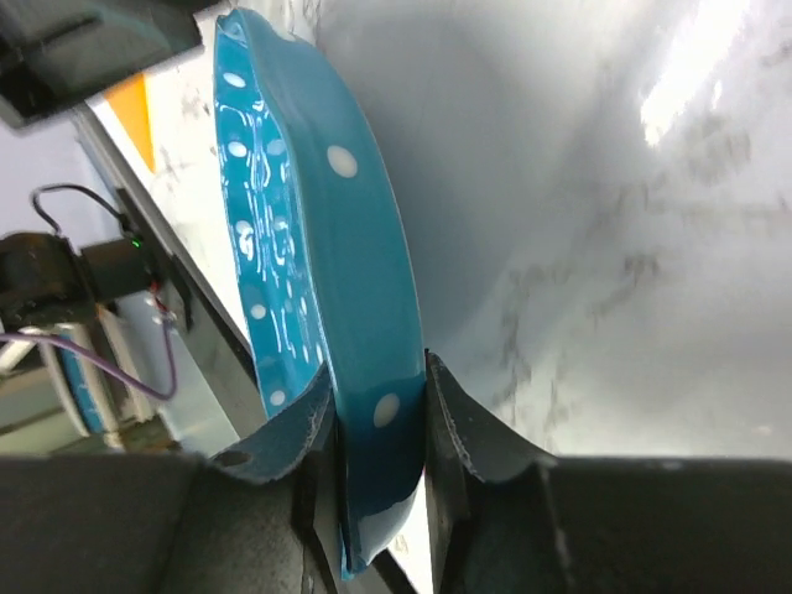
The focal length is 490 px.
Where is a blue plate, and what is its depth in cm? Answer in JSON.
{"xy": [314, 223], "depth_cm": 9.4}
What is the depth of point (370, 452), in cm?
10.4
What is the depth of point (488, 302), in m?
0.16
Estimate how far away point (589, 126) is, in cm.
11.7
